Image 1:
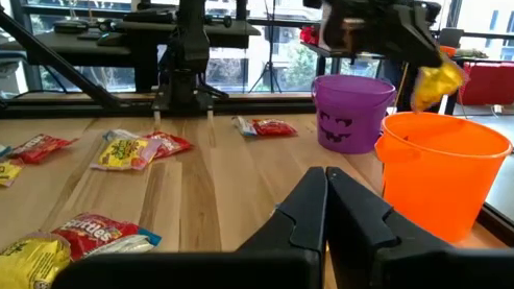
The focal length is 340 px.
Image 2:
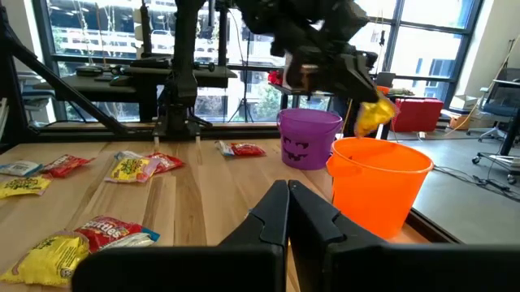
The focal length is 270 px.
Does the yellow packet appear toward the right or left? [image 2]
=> left
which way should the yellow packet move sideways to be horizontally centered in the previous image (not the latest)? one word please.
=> right
